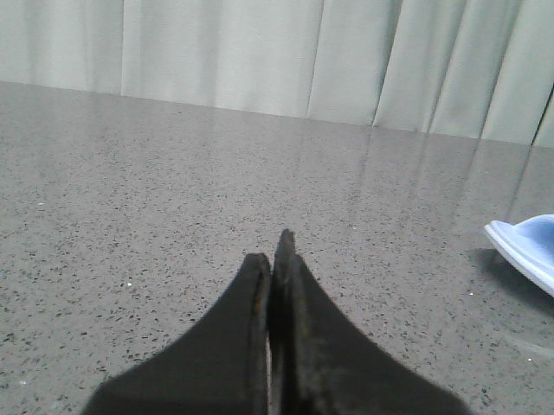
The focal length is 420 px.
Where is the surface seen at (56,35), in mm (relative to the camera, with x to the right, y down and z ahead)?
(-352, -243, 681)

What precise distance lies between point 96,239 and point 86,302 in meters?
0.070

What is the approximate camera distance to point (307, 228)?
1.159ft

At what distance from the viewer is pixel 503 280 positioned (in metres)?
0.315

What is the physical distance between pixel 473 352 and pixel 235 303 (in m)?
0.203

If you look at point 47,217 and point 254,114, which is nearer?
point 47,217

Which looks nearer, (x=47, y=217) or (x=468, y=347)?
(x=468, y=347)

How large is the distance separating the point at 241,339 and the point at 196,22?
683 millimetres

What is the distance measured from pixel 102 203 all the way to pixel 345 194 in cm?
23.0

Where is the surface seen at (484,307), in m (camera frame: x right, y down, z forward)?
(0.136, 0.078, 0.281)

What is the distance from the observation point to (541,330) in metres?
0.265

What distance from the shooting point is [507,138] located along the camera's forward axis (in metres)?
0.761

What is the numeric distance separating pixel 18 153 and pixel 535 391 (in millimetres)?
467

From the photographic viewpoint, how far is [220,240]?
1.042 feet

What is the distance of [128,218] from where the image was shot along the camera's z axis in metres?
0.333

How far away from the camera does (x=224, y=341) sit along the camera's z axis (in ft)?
0.240

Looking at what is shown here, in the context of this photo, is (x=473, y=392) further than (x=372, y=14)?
No

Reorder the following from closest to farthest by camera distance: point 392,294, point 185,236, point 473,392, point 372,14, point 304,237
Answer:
point 473,392 → point 392,294 → point 185,236 → point 304,237 → point 372,14

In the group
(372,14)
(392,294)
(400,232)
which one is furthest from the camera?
(372,14)

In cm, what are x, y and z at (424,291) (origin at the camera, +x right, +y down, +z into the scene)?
(10.0, 7.0, 28.9)

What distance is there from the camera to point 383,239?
35.2 centimetres

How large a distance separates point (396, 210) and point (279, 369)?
13.40 inches

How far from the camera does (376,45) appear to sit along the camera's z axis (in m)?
0.693
